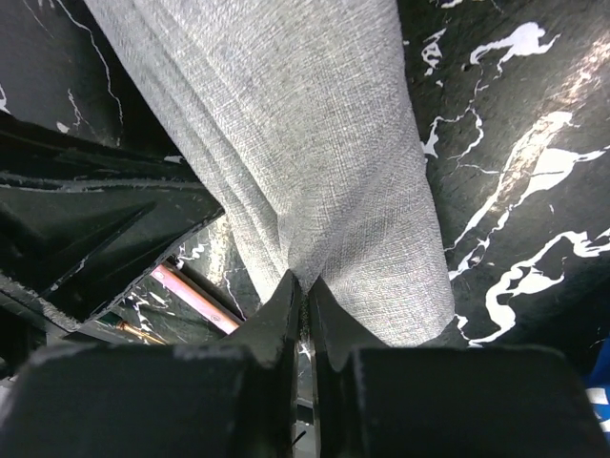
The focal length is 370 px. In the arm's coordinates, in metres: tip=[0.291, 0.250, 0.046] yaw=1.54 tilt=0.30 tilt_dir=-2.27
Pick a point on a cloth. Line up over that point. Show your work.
Cloth: at (280, 97)
Going straight down, the gripper lands at: (323, 223)
Error right in the picture ≈ -0.012 m
Error up in the picture ≈ 0.066 m
Picture right, in the arm's axes = (cos(yaw), sin(yaw)) = (cos(1.54), sin(1.54)) = (0.031, 1.000)
Picture up, in the arm's axes = (-sin(yaw), cos(yaw)) = (-1.000, 0.031)
Move = error right × picture right + error up × picture up = -0.012 × (0.031, 1.000) + 0.066 × (-1.000, 0.031) = (-0.066, -0.010) m
New position = tip + move = (0.291, 0.250) + (-0.066, -0.010) = (0.225, 0.240) m
Distance to move = √((-0.066)² + (-0.010)²) = 0.067 m
Lined up to begin with (within 0.02 m)? 0.067 ≥ 0.02, so no
